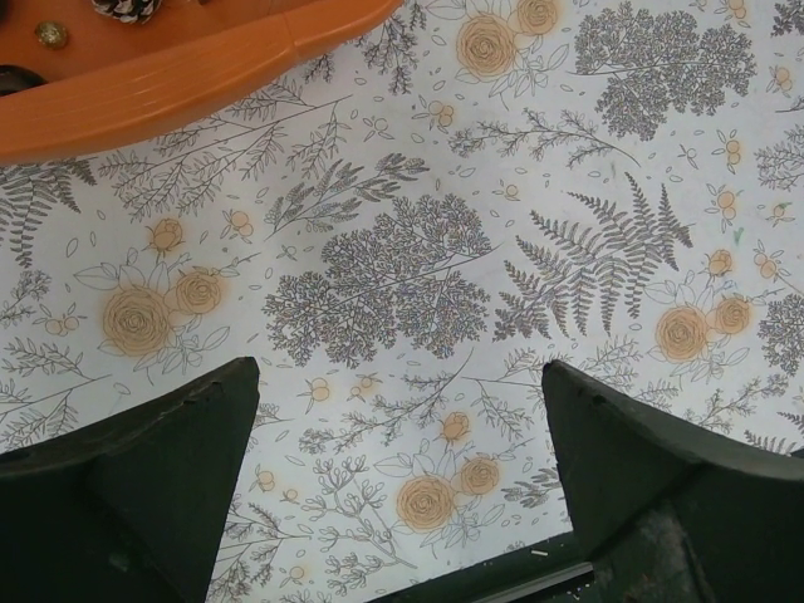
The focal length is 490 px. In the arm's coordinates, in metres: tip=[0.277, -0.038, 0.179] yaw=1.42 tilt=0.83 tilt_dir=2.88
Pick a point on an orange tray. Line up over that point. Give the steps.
Orange tray: at (127, 84)
Where the gripper would land: (368, 324)
Error right in the picture ~ -0.100 m
Error up in the picture ~ 0.102 m
Picture right, in the arm's axes = (cos(yaw), sin(yaw)) = (cos(1.42), sin(1.42)) = (0.150, 0.989)
Picture up, in the arm's axes = (-sin(yaw), cos(yaw)) = (-0.989, 0.150)
Move = error right * picture right + error up * picture up = -0.100 * (0.150, 0.989) + 0.102 * (-0.989, 0.150) = (-0.116, -0.084) m
New position = tip + move = (0.277, -0.038) + (-0.116, -0.084) = (0.161, -0.122) m
Length of the move = sqrt((-0.116)**2 + (-0.084)**2) = 0.143 m
Already lined up (within 0.02 m)? 0.143 >= 0.02, so no
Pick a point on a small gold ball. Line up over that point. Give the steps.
Small gold ball: at (52, 32)
Where the gripper would land: (368, 324)
Error right in the picture ~ -0.177 m
Error up in the picture ~ 0.162 m
Picture right, in the arm's axes = (cos(yaw), sin(yaw)) = (cos(1.42), sin(1.42)) = (0.150, 0.989)
Picture up, in the arm's axes = (-sin(yaw), cos(yaw)) = (-0.989, 0.150)
Move = error right * picture right + error up * picture up = -0.177 * (0.150, 0.989) + 0.162 * (-0.989, 0.150) = (-0.187, -0.151) m
New position = tip + move = (0.277, -0.038) + (-0.187, -0.151) = (0.090, -0.189) m
Length of the move = sqrt((-0.187)**2 + (-0.151)**2) = 0.240 m
Already lined up (within 0.02 m)? 0.240 >= 0.02, so no
